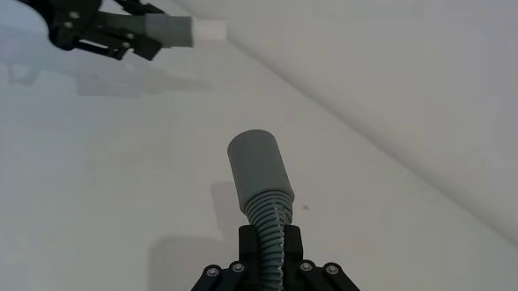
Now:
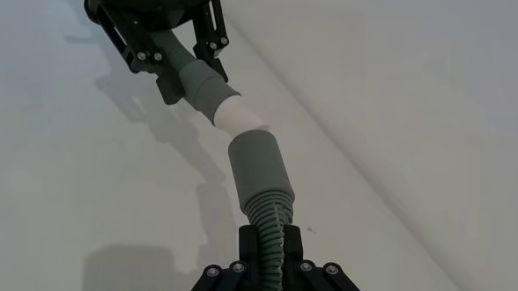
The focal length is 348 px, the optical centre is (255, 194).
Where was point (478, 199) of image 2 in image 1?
[472, 120]
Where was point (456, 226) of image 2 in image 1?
[456, 152]
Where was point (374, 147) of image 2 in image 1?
[352, 94]
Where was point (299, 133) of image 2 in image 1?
[270, 105]
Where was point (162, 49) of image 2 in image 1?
moved
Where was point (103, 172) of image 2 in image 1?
[72, 218]
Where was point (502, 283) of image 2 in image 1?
[517, 198]
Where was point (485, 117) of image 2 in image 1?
[458, 31]
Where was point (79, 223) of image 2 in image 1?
[61, 279]
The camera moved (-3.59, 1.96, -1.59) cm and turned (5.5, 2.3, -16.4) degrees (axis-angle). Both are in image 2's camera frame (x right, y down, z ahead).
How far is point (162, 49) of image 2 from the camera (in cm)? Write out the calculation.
In image 1: it moved, so can't triangulate
Depth by eye ≈ 20.9 cm
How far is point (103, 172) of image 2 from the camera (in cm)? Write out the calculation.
In image 1: (72, 218)
Lens distortion: small
Without the rotation = (72, 218) rotated by (-5.5, -2.3, 16.4) degrees = (49, 196)
Shift in x = 49 - 103 = -54 px
Pixels from centre = 49 - 255 = -206 px
Depth = (focal length · move right - pixels from centre · move ahead) / shift = (348 · (-3.59) - (-206) · (-1.59)) / (-54) = (-1249.32 - 327.54) / (-54) = -1576.86 / (-54) = 29.2 cm
